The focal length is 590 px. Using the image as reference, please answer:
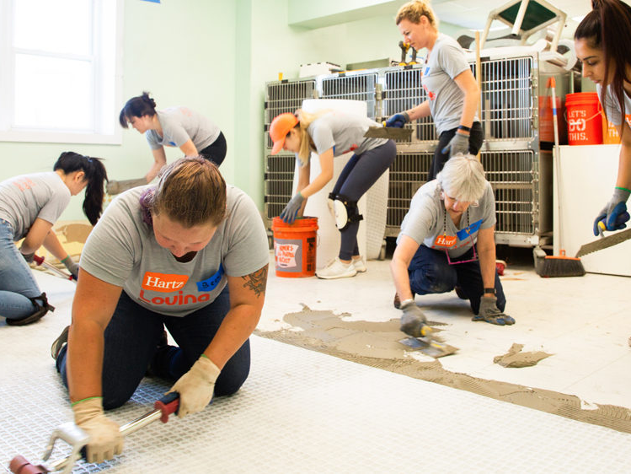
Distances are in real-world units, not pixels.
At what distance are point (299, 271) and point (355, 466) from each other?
8.10 feet

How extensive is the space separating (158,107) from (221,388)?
3570mm

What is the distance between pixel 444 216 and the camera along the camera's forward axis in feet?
7.92

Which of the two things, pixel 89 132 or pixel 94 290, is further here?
pixel 89 132

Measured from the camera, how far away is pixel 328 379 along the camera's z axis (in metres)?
1.81

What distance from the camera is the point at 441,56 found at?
2.92 metres

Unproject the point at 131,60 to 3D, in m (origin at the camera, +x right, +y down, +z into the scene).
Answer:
(-1.40, -1.34, 4.58)

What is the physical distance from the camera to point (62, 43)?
451 centimetres

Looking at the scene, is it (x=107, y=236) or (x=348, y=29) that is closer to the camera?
(x=107, y=236)

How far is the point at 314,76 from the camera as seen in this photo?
488 cm

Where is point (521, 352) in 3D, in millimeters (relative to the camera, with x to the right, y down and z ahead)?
(718, 403, 2045)

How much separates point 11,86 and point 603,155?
3.95 meters

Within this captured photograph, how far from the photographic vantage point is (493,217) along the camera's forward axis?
248 centimetres

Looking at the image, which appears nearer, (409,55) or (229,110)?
(229,110)

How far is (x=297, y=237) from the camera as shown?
3645 millimetres

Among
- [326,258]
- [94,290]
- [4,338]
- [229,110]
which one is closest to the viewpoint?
[94,290]

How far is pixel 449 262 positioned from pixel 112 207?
1698mm

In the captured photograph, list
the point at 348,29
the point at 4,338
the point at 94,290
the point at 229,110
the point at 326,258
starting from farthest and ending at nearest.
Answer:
the point at 348,29 > the point at 229,110 > the point at 326,258 > the point at 4,338 > the point at 94,290

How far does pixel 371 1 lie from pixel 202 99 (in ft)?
5.24

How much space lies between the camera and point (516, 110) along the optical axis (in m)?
3.86

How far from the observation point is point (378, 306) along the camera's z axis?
2849 mm

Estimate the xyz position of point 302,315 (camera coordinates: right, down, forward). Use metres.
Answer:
(-0.06, 0.35, 2.66)

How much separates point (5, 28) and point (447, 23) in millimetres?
6034
